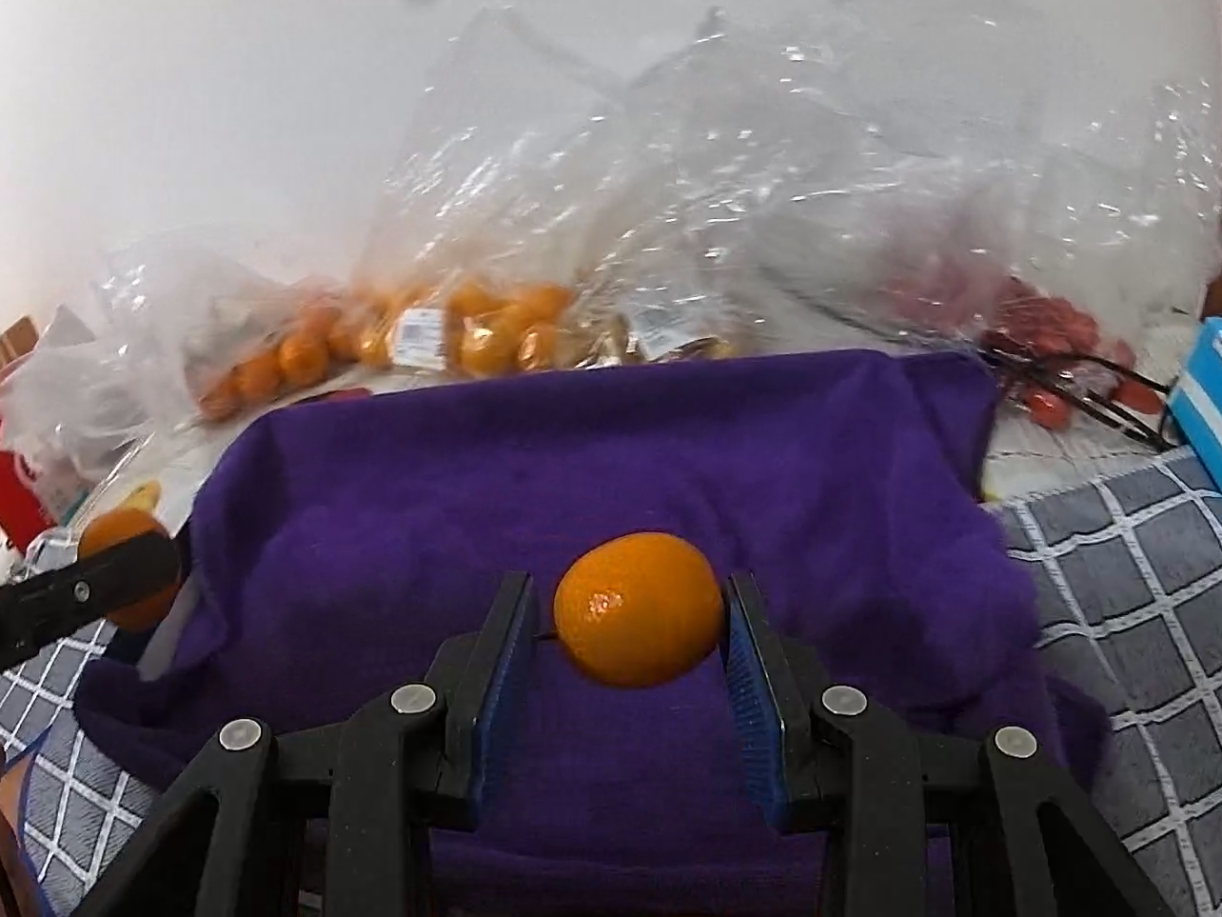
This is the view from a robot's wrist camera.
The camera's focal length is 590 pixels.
[INFO] the larger bright orange at x=641, y=606 width (millimetres): 32
[INFO] the purple towel at x=356, y=532 ↔ the larger bright orange at x=641, y=606 distance (millimetres): 191
